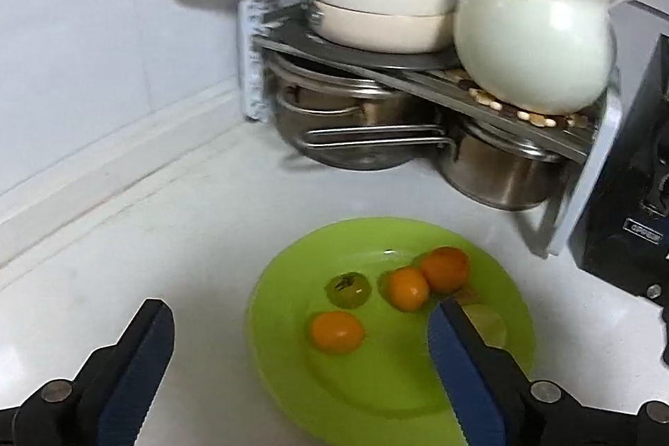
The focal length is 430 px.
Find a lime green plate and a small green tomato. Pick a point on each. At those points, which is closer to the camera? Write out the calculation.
Lime green plate: pixel (376, 405), depth ≈ 26.2 cm
Small green tomato: pixel (349, 290), depth ≈ 31.4 cm
Compare the depths: 26.2 < 31.4
Closer to the camera: lime green plate
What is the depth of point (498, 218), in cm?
41.9
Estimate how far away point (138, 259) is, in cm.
36.8
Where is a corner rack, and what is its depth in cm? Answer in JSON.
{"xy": [446, 84], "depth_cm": 37.3}
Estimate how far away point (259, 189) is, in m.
0.450
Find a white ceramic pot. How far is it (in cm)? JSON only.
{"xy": [537, 42], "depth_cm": 27.8}
